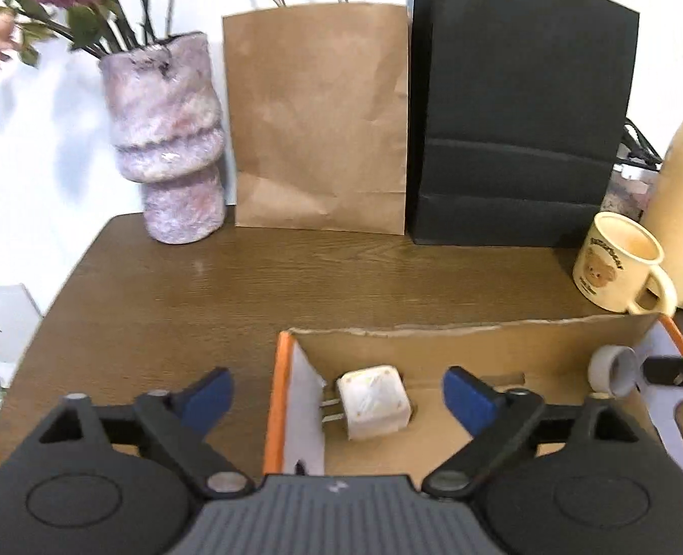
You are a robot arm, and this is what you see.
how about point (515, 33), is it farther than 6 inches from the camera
yes
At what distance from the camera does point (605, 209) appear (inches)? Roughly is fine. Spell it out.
sixteen inches
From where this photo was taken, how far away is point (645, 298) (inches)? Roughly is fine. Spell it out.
fourteen inches
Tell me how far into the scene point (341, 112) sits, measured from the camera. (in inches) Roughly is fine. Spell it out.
fifteen inches
